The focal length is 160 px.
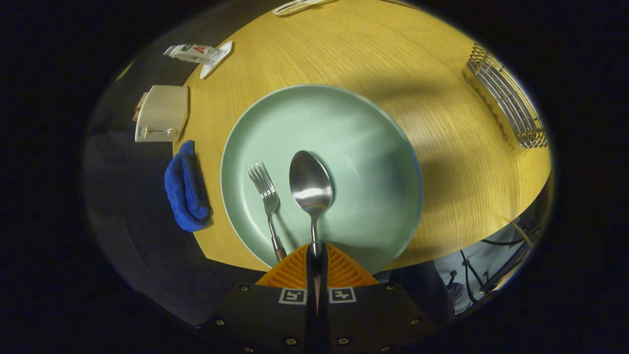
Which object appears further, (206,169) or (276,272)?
(206,169)

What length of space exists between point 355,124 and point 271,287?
0.135 m

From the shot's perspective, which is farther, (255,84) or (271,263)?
(255,84)

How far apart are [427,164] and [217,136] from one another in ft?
0.945

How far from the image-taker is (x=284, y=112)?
0.453ft

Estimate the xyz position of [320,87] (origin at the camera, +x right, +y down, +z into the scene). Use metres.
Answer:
(0.001, -0.082, 0.101)

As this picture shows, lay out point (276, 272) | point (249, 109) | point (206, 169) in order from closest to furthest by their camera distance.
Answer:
point (276, 272), point (249, 109), point (206, 169)

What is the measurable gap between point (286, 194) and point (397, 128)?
0.122 meters

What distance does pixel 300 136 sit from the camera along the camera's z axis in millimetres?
142

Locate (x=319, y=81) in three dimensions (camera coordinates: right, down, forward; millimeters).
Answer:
(1, -121, 136)

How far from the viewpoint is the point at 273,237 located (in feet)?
0.474

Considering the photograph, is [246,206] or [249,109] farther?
[246,206]

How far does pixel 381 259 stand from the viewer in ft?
0.343

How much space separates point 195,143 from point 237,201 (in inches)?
9.35

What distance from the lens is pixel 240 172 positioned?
0.177 m

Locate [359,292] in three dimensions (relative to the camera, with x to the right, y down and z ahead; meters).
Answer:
(0.021, 0.063, 0.060)

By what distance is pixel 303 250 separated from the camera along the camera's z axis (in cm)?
12.3

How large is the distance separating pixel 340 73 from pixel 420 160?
12.3cm

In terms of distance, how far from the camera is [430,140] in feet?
0.332

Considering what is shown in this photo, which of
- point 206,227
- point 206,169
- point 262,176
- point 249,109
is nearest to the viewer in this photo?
point 249,109

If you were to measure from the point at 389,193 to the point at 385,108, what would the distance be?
81 millimetres

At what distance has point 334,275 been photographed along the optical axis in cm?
8.8

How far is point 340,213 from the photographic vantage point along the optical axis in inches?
5.32
